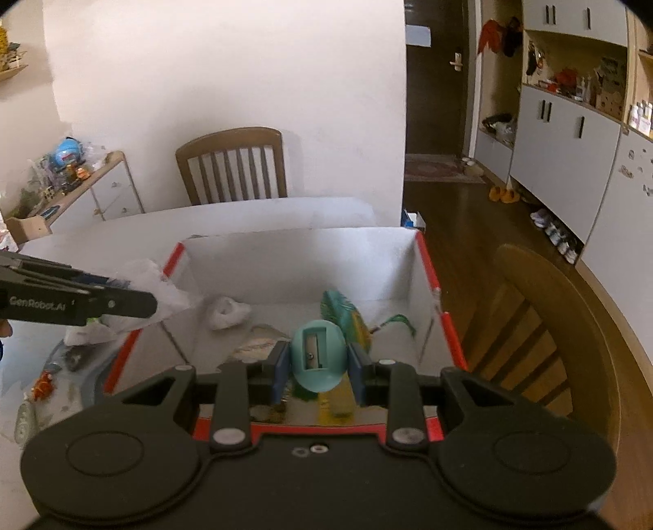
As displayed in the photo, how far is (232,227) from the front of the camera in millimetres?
555

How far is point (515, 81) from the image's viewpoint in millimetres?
1855

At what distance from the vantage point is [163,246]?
21.00 inches

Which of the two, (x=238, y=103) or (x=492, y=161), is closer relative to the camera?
(x=238, y=103)

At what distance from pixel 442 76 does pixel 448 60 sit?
0.187m

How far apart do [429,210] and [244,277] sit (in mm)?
1929

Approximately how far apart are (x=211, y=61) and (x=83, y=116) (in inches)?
27.90

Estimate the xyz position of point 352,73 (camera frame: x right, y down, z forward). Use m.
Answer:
(0.123, -0.813, 0.996)

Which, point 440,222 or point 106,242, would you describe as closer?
point 106,242

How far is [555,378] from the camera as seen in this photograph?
3.067 feet

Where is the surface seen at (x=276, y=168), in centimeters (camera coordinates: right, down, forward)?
(-18.0, -44.7, 115.8)

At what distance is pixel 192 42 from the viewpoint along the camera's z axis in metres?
0.844

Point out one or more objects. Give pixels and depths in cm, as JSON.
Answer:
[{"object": "rigid sharpener", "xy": [317, 355], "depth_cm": 13.2}]

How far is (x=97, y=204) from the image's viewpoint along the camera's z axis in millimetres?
968

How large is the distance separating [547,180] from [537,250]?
50.7cm

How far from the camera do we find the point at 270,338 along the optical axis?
30.3 centimetres

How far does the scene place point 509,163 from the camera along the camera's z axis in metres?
1.998

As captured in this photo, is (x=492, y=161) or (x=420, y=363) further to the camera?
(x=492, y=161)
